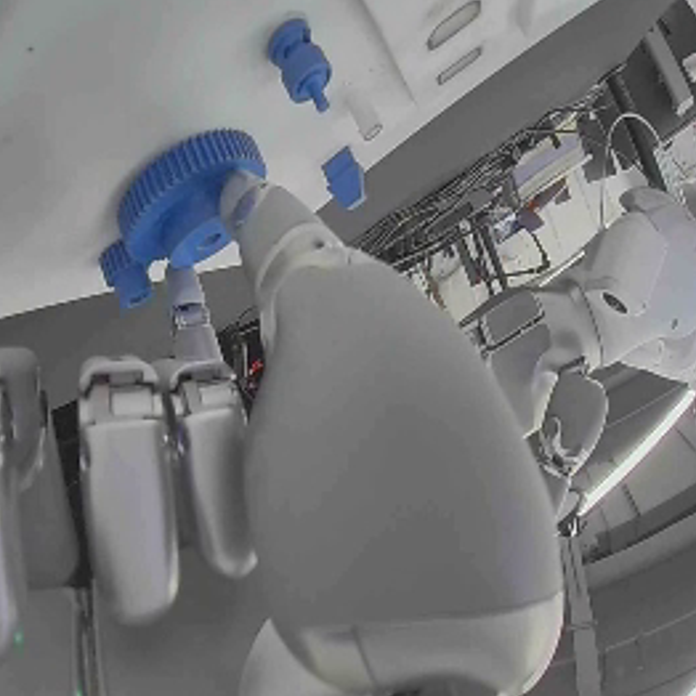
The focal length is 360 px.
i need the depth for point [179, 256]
126 millimeters
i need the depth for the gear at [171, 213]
110 millimeters
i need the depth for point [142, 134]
85 millimeters
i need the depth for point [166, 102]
81 millimeters
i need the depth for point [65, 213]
89 millimeters
